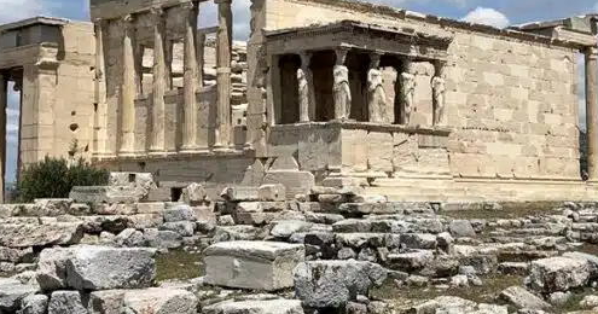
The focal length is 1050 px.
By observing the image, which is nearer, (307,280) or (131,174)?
(307,280)

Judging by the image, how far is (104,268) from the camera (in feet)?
26.9

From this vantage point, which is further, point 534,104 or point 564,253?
point 534,104

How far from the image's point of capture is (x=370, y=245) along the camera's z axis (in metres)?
14.9

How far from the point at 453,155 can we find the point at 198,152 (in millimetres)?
8311

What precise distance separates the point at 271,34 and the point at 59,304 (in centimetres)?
2181

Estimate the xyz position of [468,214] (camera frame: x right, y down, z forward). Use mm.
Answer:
(3716, 1262, 23072)

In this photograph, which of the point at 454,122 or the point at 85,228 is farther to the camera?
the point at 454,122

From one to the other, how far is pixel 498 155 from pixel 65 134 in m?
14.3

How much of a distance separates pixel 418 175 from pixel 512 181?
22.1 feet

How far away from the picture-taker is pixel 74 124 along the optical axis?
3435 cm

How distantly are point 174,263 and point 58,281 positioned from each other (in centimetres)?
682

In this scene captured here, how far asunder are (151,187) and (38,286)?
15913mm

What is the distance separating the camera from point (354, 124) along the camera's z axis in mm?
27593

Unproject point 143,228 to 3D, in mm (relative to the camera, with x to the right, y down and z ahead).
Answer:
(-2756, 1269, 18990)

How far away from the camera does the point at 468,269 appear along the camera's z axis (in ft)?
42.6

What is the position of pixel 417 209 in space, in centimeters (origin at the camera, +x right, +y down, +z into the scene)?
(249, 111, 2217)

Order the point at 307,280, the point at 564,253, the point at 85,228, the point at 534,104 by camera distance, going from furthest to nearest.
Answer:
the point at 534,104
the point at 85,228
the point at 564,253
the point at 307,280

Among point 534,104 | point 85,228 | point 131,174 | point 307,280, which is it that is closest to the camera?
point 307,280

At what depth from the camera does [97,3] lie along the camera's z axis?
3498cm

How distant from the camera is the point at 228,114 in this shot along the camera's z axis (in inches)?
1210

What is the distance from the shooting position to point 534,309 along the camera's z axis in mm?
9408

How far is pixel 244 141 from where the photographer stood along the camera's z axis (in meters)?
30.8
